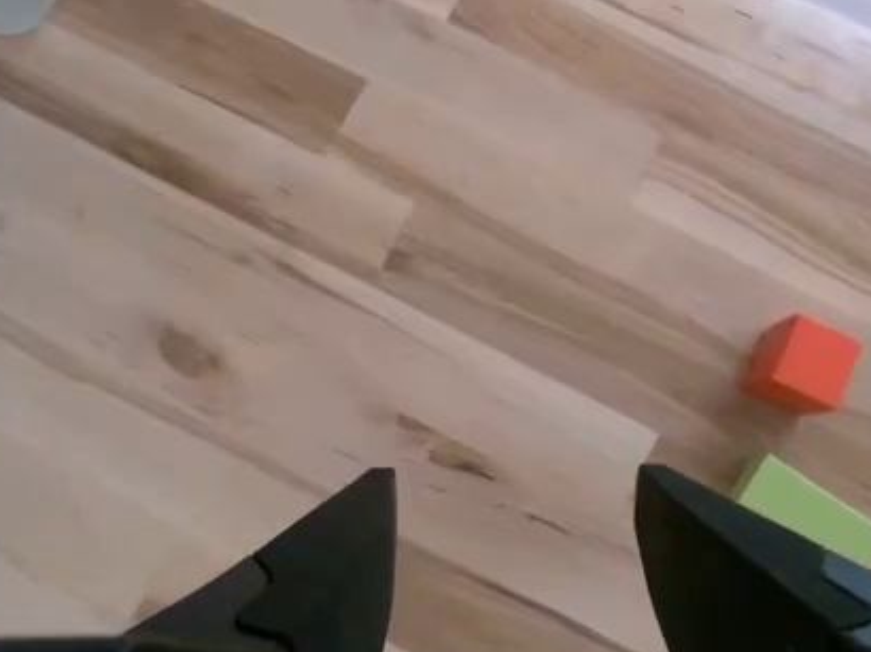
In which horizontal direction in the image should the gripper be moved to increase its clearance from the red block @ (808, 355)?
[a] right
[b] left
b
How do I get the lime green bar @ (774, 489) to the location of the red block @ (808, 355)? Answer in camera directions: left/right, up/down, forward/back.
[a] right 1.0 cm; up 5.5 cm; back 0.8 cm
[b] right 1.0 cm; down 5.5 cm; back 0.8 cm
a
